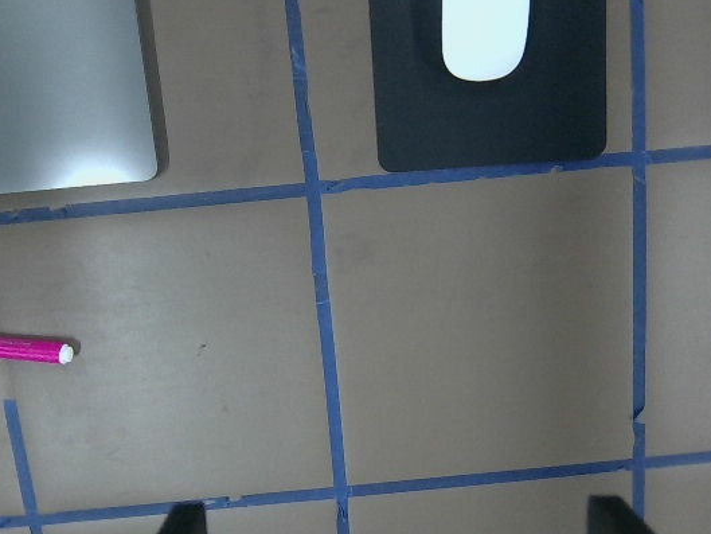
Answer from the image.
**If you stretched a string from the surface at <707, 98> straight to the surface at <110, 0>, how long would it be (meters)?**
0.422 m.

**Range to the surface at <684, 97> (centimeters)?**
45.3 cm.

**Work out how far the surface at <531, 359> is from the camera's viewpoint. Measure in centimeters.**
48.1 cm.

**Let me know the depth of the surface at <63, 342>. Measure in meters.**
0.467 m.

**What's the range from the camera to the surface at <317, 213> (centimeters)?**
45.8 cm.

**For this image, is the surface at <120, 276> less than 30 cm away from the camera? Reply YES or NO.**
NO.

